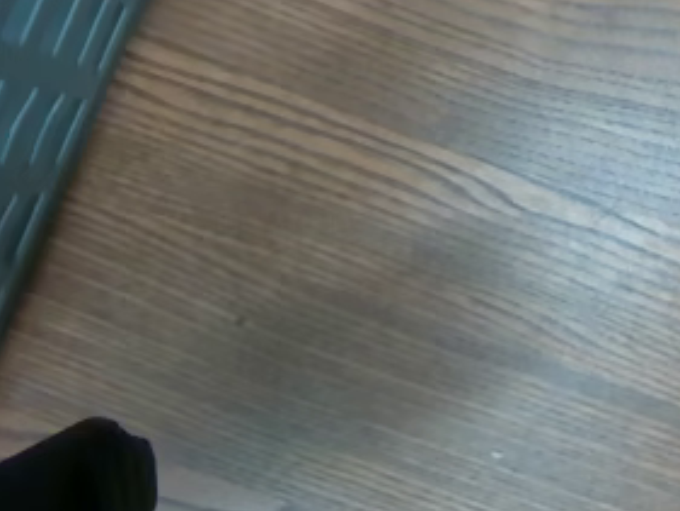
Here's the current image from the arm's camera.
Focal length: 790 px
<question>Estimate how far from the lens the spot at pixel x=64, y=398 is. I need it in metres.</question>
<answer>Approximately 0.361 m</answer>
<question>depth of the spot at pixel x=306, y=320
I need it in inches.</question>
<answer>Approximately 13.6 in</answer>
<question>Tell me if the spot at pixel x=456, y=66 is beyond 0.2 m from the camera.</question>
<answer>Yes</answer>
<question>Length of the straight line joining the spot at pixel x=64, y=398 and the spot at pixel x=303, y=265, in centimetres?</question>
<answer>Approximately 11.1 cm</answer>
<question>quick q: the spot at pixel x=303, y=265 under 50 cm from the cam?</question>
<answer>Yes</answer>
